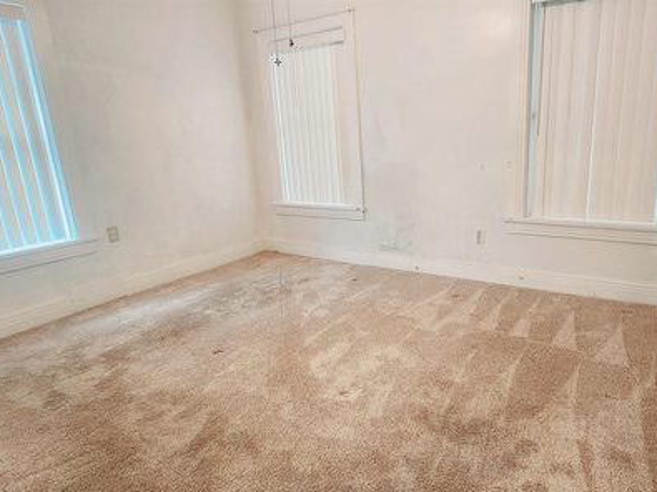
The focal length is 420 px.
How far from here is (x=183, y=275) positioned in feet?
13.1

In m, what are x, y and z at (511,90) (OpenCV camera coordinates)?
(1.27, -1.08, 2.76)

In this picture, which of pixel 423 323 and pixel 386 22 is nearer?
pixel 423 323

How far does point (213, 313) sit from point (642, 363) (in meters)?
2.62

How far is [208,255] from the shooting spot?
419 centimetres

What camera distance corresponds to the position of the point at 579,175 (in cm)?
265

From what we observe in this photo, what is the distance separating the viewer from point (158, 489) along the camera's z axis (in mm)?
1523

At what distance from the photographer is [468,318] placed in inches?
102

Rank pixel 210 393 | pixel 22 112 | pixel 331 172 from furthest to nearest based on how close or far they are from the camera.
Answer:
pixel 331 172
pixel 22 112
pixel 210 393

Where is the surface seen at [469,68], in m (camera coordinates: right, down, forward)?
(1.03, -1.27, 2.91)

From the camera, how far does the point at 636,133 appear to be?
2.39m

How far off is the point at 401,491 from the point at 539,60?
8.83ft

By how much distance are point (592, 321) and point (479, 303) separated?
2.32ft

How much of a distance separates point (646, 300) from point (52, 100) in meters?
4.19

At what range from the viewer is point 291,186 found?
4.30 metres

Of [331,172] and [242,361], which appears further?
[331,172]

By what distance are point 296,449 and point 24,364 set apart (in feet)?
6.00

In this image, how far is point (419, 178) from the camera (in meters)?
3.37

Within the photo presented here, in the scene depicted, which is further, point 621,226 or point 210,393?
point 621,226

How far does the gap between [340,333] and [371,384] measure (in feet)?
1.97

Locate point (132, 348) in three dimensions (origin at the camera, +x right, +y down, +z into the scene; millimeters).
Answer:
(-1130, 602, 2650)

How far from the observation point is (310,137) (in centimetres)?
399

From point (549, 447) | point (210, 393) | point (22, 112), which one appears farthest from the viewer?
point (22, 112)
